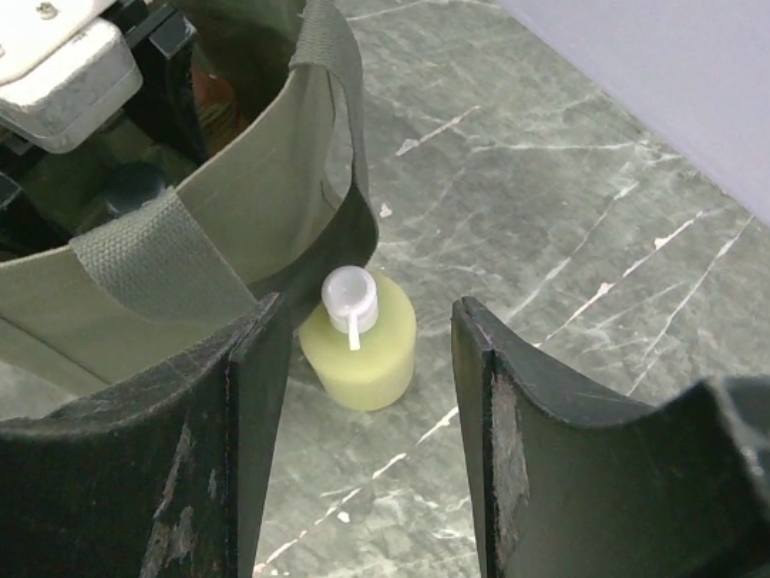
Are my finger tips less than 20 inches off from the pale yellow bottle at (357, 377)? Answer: Yep.
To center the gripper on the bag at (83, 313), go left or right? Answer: left
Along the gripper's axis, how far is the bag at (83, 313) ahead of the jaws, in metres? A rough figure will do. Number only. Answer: 0.04
